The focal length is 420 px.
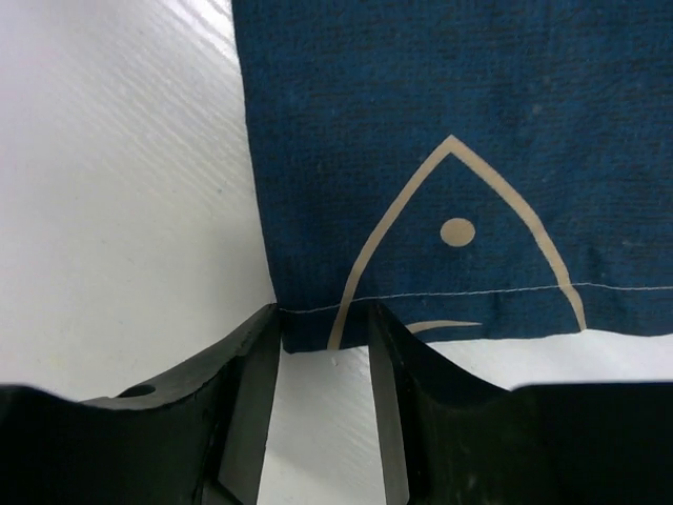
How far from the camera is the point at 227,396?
0.08 metres

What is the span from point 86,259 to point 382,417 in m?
0.11

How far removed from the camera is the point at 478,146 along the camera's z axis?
13.3 cm

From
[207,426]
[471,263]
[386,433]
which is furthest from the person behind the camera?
[471,263]

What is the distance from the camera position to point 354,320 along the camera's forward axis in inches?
5.94

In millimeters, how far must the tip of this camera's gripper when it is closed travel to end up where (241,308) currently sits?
30

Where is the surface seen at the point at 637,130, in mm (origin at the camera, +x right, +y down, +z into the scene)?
(97, -41, 134)

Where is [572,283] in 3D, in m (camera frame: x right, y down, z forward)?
(0.084, 0.010, 0.148)

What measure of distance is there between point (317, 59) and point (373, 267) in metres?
0.07

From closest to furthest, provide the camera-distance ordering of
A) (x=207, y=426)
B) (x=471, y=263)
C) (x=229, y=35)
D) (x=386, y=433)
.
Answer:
(x=207, y=426), (x=386, y=433), (x=229, y=35), (x=471, y=263)

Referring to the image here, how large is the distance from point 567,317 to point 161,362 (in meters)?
0.15

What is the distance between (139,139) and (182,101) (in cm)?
1.9

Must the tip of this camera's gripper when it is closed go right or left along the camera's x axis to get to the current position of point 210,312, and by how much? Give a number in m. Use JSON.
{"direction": "left", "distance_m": 0.041}

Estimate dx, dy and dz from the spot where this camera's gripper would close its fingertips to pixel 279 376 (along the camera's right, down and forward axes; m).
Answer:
(-0.017, 0.027, 0.009)

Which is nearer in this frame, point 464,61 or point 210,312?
point 464,61

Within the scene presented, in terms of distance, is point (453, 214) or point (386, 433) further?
point (453, 214)

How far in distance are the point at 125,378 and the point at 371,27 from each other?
0.494ft

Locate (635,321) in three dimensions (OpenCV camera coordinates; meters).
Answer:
(0.111, 0.025, 0.154)

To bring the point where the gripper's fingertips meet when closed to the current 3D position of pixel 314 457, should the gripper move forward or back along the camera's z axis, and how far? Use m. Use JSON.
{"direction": "forward", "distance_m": 0.022}

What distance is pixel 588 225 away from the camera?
5.63 inches

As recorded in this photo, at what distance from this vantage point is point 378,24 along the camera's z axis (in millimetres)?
122

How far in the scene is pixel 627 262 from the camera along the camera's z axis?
5.79 inches

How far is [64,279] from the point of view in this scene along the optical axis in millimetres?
145

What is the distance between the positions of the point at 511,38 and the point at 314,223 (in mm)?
83

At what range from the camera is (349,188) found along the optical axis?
13.5 centimetres

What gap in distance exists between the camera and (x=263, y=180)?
0.14 m

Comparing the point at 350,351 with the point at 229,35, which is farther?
the point at 350,351
